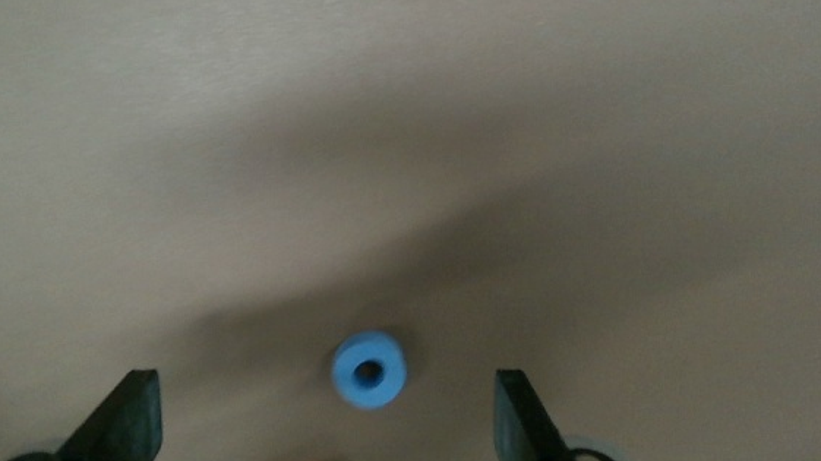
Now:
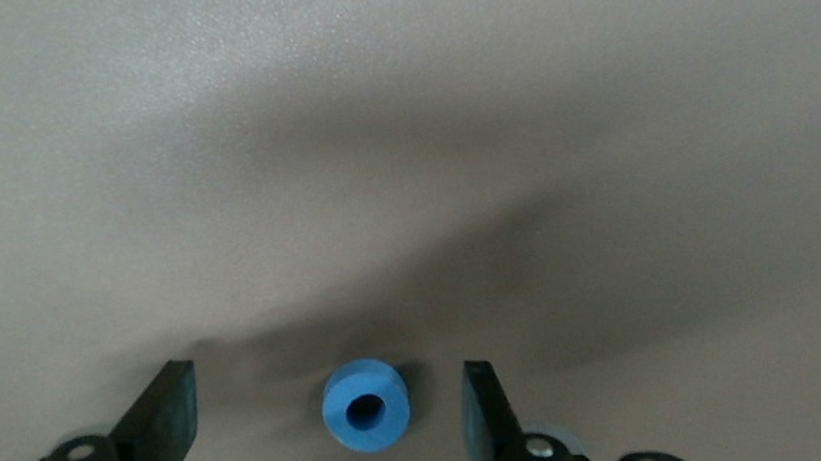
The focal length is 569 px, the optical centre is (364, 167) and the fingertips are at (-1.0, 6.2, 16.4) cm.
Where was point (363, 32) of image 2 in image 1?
[369, 46]
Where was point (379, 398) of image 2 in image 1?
[381, 363]
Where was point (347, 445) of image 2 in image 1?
[352, 403]
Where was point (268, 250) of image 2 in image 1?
[279, 234]
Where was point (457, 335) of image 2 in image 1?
[456, 303]
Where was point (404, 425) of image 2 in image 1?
[402, 384]
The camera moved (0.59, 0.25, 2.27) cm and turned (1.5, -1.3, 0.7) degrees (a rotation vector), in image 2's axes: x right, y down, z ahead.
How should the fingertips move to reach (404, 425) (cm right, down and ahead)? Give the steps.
Match in image 1: (402, 384)
Lens distortion: small
Corrected for the turn = (402, 384) rotated by (-1.5, 1.3, -0.7) degrees = (418, 401)
Disparity in y = 401 - 425 = -24 px
Pixels from centre = 401 - 167 = 234 px
Depth = (focal length * move down - pixels from centre * move ahead) / disparity = (569 * 0.25 - 234 * 2.27) / (-24) = (142.25 - 531.18) / (-24) = -388.93 / (-24) = 16.2 cm
Right of the camera = (x - centre x) * depth / focal length = (404 - 364) * 16.2 / 569 = 1.1 cm
Down from the camera = (y - centre y) * depth / focal length = (425 - 167) * 16.2 / 569 = 7.3 cm
From the fingertips = (right, down, depth) - fingertips = (1.1, 7.3, 16.2) - (-1.0, 6.2, 16.4) = (2.1, 1.1, -0.2) cm
If I closed now, would that point be between the fingertips? maybe
